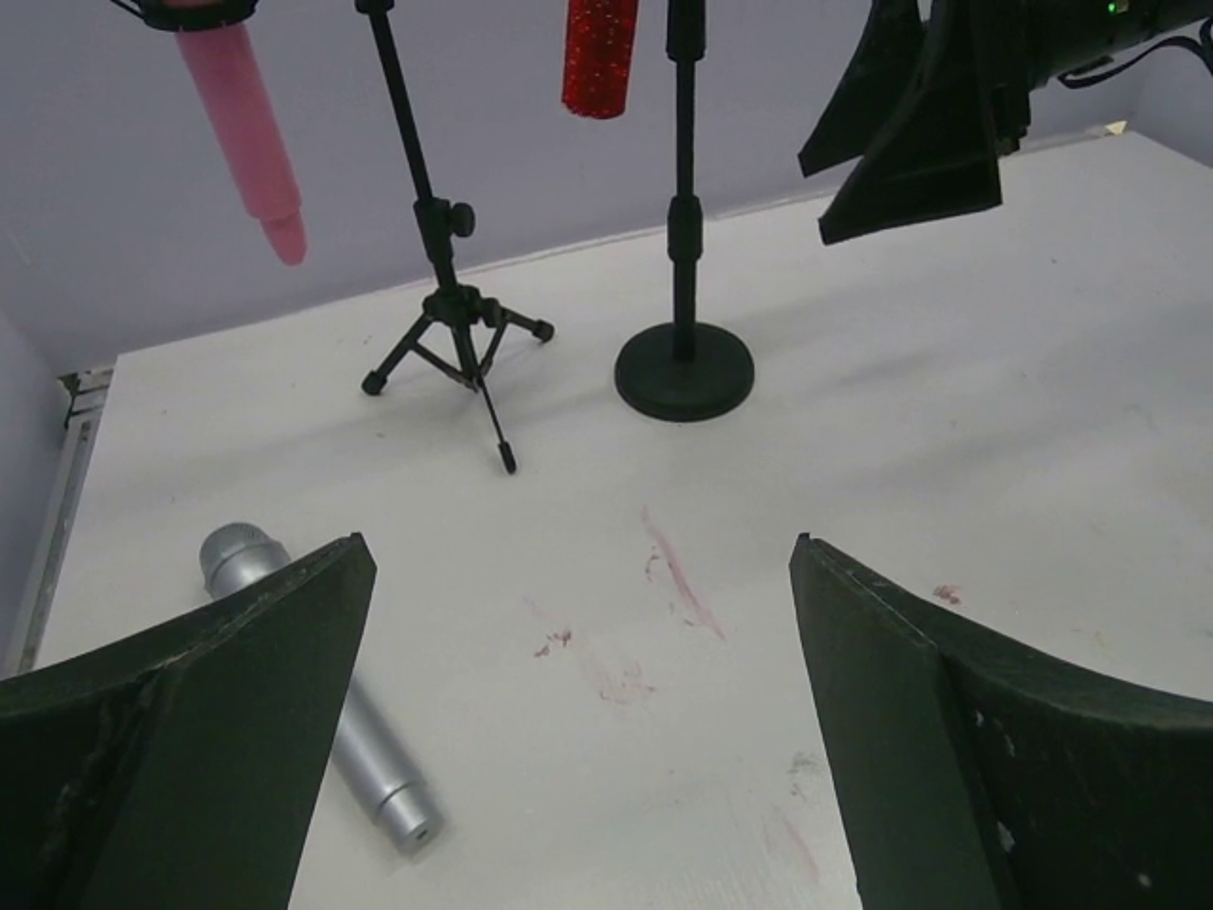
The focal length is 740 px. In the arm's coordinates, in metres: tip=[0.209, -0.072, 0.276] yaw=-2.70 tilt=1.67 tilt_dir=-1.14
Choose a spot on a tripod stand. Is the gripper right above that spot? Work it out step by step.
Tripod stand: pixel (457, 304)
Going straight down, the gripper lands: below the picture
Error right in the picture ~ -0.112 m
Error up in the picture ~ 0.358 m
Picture right, in the arm's axes = (cos(yaw), sin(yaw)) = (cos(-2.70), sin(-2.70)) = (-0.904, -0.427)
Picture up, in the arm's axes = (-sin(yaw), cos(yaw)) = (0.427, -0.904)
Move = error right * picture right + error up * picture up = -0.112 * (-0.904, -0.427) + 0.358 * (0.427, -0.904) = (0.254, -0.276) m
New position = tip + move = (0.209, -0.072) + (0.254, -0.276) = (0.463, -0.348) m
Distance to move = sqrt(0.254**2 + (-0.276)**2) = 0.375 m
Lined up (within 0.02 m)? 0.375 >= 0.02, so no
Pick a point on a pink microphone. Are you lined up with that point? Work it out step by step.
Pink microphone: pixel (220, 61)
Going straight down, the gripper lands: below the picture
Error right in the picture ~ -0.187 m
Error up in the picture ~ 0.309 m
Picture right, in the arm's axes = (cos(yaw), sin(yaw)) = (cos(-2.70), sin(-2.70)) = (-0.904, -0.427)
Picture up, in the arm's axes = (-sin(yaw), cos(yaw)) = (0.427, -0.904)
Move = error right * picture right + error up * picture up = -0.187 * (-0.904, -0.427) + 0.309 * (0.427, -0.904) = (0.301, -0.199) m
New position = tip + move = (0.209, -0.072) + (0.301, -0.199) = (0.510, -0.271) m
Distance to move = sqrt(0.301**2 + (-0.199)**2) = 0.361 m
Lined up (within 0.02 m)? 0.361 >= 0.02, so no
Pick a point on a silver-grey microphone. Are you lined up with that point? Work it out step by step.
Silver-grey microphone: pixel (237, 554)
Going straight down, the gripper lands: below the picture
Error right in the picture ~ -0.231 m
Error up in the picture ~ 0.185 m
Picture right, in the arm's axes = (cos(yaw), sin(yaw)) = (cos(-2.70), sin(-2.70)) = (-0.904, -0.427)
Picture up, in the arm's axes = (-sin(yaw), cos(yaw)) = (0.427, -0.904)
Move = error right * picture right + error up * picture up = -0.231 * (-0.904, -0.427) + 0.185 * (0.427, -0.904) = (0.288, -0.069) m
New position = tip + move = (0.209, -0.072) + (0.288, -0.069) = (0.497, -0.141) m
Distance to move = sqrt(0.288**2 + (-0.069)**2) = 0.296 m
Lined up (within 0.02 m)? 0.296 >= 0.02, so no
